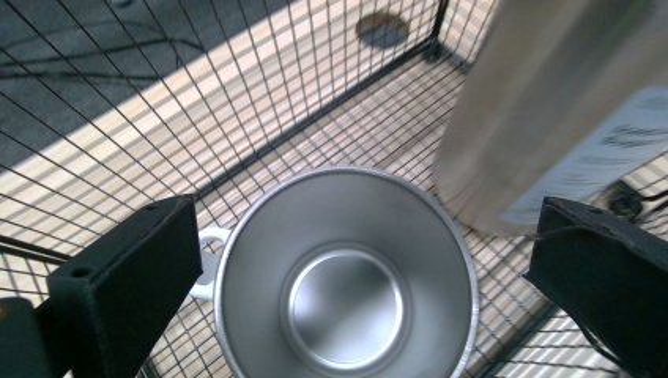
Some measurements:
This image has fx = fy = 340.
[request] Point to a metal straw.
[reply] I don't see any metal straw in this image.
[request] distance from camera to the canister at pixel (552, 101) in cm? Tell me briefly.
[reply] It's 11.8 centimetres away.
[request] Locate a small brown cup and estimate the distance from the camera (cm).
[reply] I can't spot any small brown cup.
